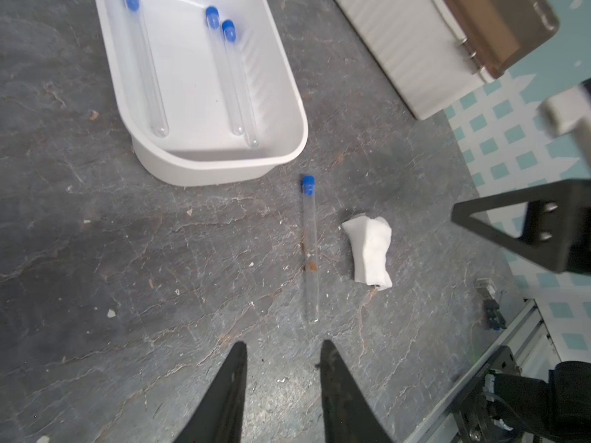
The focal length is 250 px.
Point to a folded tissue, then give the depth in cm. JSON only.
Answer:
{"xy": [370, 251], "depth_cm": 30.5}

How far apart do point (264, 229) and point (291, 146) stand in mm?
86

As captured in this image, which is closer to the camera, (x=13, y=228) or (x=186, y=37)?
(x=13, y=228)

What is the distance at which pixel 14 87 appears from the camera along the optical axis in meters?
0.176

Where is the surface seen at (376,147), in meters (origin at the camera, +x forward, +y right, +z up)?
(0.427, 0.136, 0.118)

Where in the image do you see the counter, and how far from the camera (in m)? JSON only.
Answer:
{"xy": [76, 249], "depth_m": 0.173}

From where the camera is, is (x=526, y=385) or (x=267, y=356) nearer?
(x=267, y=356)

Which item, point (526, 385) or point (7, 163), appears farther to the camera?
point (526, 385)

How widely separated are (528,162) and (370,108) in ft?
1.297

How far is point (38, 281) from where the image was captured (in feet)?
0.517

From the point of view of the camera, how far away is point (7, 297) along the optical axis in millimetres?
148

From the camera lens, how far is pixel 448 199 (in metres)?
0.512

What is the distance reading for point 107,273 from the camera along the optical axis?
18.0cm

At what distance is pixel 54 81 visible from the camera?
0.629 feet

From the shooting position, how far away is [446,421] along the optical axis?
33.5cm

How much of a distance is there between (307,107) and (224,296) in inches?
10.63

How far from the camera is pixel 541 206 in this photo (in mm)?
216

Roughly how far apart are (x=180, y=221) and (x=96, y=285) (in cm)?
7.6

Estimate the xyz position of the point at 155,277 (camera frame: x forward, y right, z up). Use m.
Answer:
(0.197, -0.115, -0.042)
